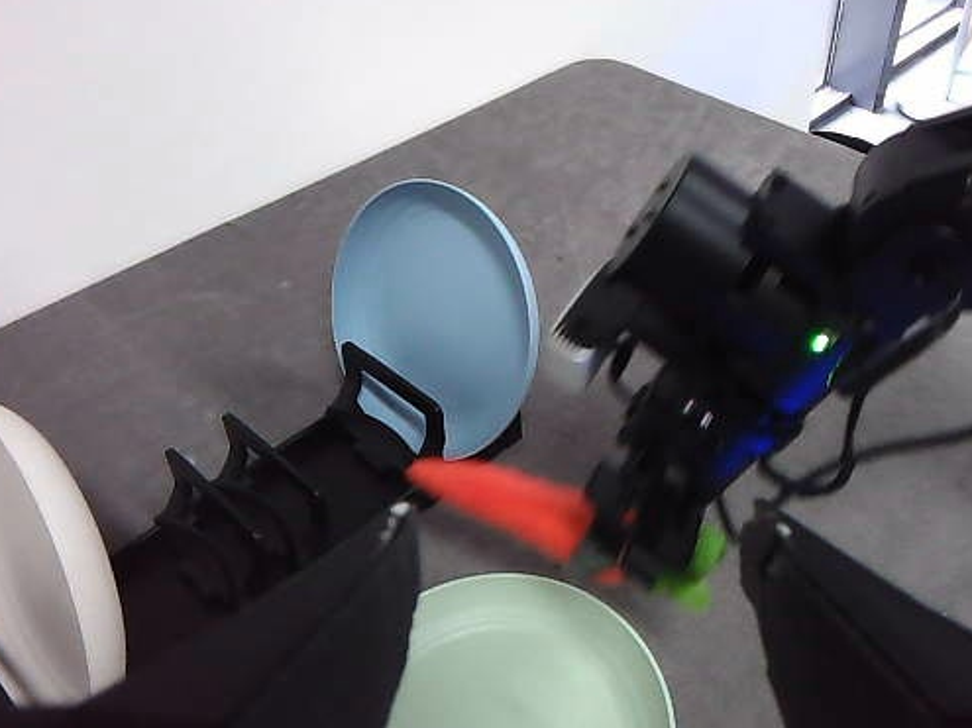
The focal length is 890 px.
Query: What lateral and vertical jog brings the TCP onto the line toward the green plate at (529, 713)?
A. left by 0.032 m / up by 0.307 m B. right by 0.032 m / up by 0.307 m C. right by 0.032 m / down by 0.307 m D. left by 0.032 m / down by 0.307 m
Result: D.
Query: How far to go forward till I'm level with the green plate at (529, 713)?
A. 0.139 m B. 0.299 m
Result: B.
